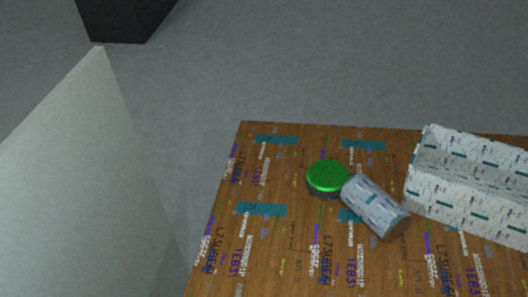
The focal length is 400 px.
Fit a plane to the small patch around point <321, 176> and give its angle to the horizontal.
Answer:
0°
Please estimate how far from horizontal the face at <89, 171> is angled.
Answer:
90°
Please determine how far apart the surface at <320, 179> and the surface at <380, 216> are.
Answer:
6in
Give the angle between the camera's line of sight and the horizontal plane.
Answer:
44°
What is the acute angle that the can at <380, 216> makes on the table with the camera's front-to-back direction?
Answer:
29°
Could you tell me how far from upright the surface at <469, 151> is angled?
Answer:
0°
